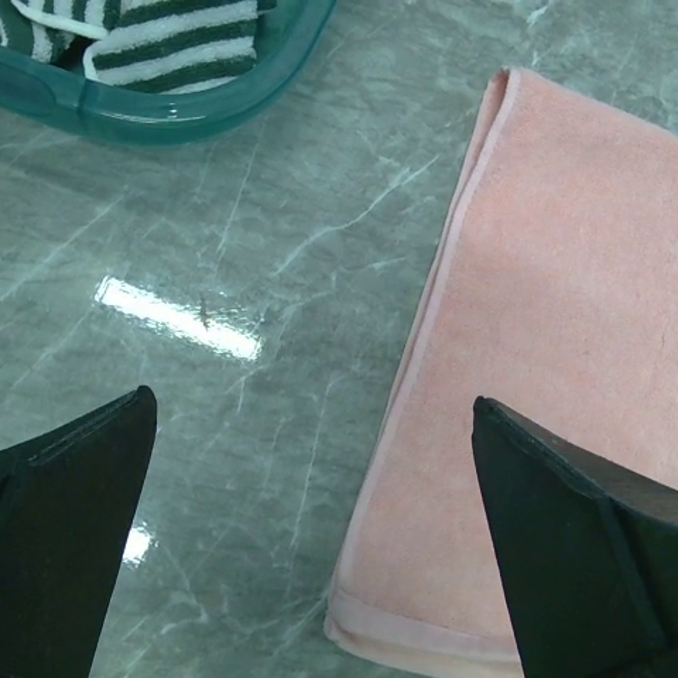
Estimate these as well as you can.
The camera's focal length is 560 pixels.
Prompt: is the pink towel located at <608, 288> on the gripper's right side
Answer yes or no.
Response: Yes

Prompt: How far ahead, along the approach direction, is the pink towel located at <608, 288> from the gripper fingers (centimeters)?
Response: 18.1 centimeters

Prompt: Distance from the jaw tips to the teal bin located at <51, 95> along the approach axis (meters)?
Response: 0.138 meters

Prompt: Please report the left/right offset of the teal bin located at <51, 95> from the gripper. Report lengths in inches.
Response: Left by 4.4 inches

